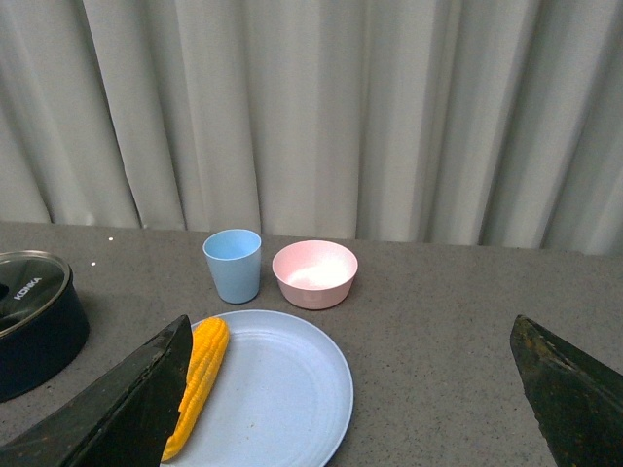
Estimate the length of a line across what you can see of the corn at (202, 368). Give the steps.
Real size ≈ 14.1 cm
Endpoints: (183, 444), (215, 317)
Size in pixels = √((215 − 183)² + (444 − 317)²) = 131 px
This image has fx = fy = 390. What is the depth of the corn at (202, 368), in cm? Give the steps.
Distance from the camera = focal length × real size / size in pixels = 390 × 14.1 / 131 = 42.0 cm
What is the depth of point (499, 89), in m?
0.54
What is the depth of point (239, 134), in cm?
60.7
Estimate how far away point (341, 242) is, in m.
0.69
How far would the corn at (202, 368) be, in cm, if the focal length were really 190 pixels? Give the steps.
Distance from the camera = focal length × real size / size in pixels = 190 × 14.1 / 131 = 20.5 cm
